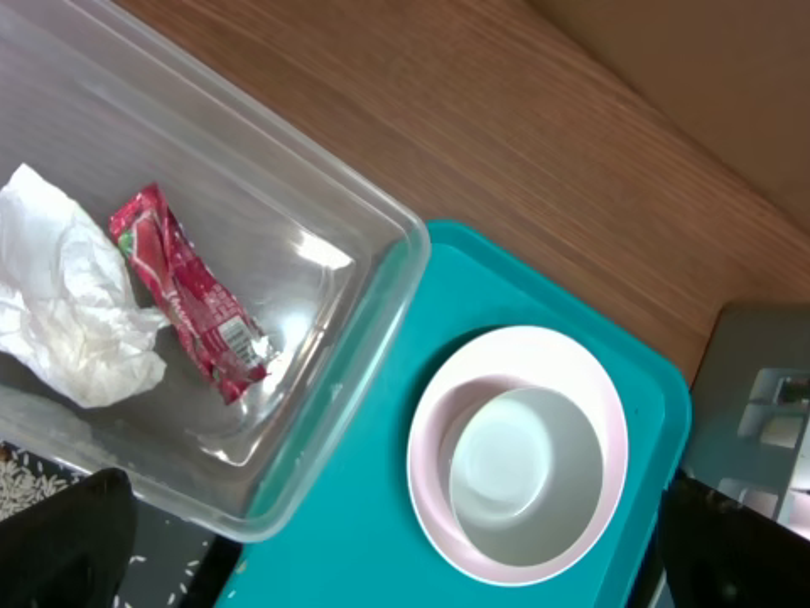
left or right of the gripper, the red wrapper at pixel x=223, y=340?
Left

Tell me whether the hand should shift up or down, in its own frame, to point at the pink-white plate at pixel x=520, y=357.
Down

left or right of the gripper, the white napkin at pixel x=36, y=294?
Left

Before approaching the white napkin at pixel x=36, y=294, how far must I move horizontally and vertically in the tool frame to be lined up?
Left: 191 mm / down: 48 mm

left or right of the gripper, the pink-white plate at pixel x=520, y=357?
Right

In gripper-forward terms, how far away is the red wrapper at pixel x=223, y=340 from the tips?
208 mm

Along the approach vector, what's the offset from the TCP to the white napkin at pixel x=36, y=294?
187 mm

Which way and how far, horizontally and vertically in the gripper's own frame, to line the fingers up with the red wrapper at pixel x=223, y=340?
Left: 104 mm / down: 87 mm

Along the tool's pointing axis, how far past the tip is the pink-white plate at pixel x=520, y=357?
286 mm

